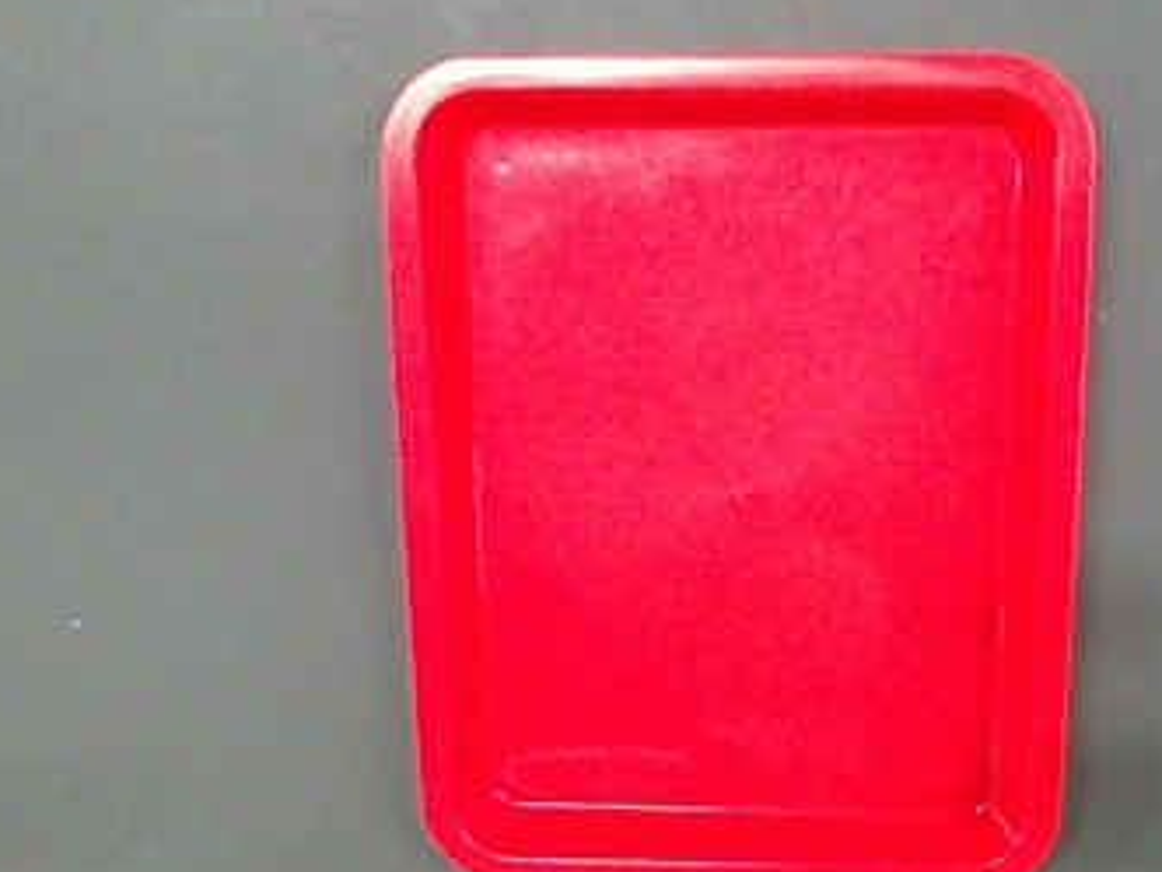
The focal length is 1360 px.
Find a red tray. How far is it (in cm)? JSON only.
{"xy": [733, 471], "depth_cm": 55.2}
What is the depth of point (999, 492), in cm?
54.9
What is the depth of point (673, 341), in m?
0.54
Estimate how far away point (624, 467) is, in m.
0.55
